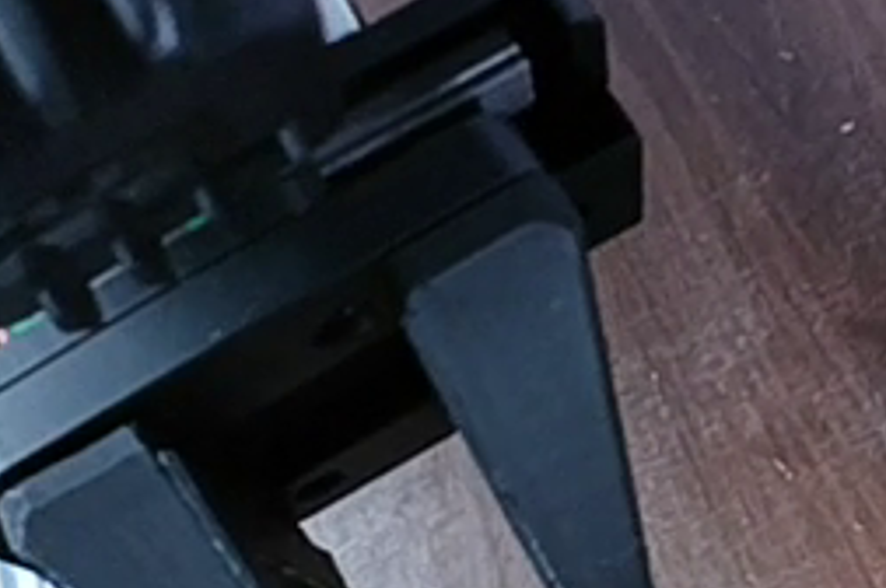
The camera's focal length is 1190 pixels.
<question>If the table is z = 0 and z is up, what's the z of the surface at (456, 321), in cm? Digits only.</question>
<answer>27.7</answer>
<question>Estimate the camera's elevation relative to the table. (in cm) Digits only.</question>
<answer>38.7</answer>
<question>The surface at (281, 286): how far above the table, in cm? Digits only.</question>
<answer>28.1</answer>
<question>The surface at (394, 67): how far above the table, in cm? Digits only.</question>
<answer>27.9</answer>
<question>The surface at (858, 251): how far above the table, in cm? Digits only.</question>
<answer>0.0</answer>
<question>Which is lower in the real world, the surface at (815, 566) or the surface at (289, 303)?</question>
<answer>surface at (815, 566)</answer>
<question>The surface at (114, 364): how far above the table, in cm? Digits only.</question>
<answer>28.3</answer>
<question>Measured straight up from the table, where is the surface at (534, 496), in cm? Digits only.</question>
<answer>27.0</answer>
